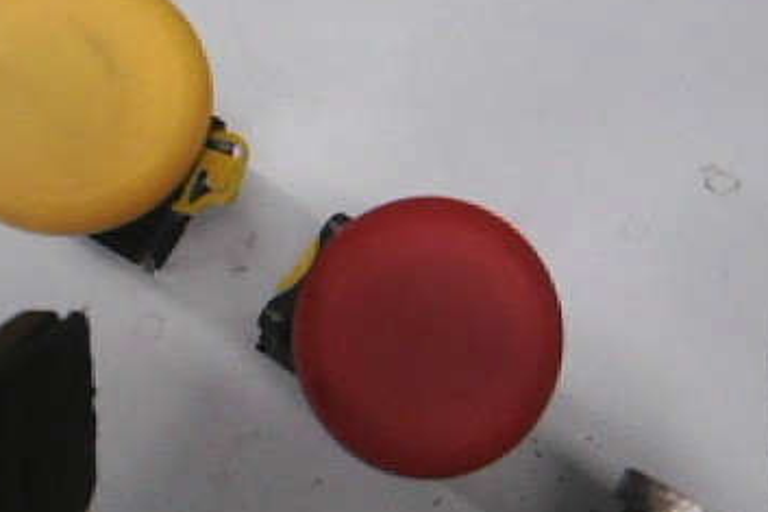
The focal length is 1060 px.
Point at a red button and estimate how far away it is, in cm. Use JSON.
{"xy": [429, 338], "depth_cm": 14.9}
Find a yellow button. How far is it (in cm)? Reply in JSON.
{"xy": [70, 99], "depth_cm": 14.8}
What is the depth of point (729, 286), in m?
0.239
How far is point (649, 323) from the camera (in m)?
0.234
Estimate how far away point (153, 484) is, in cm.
20.9
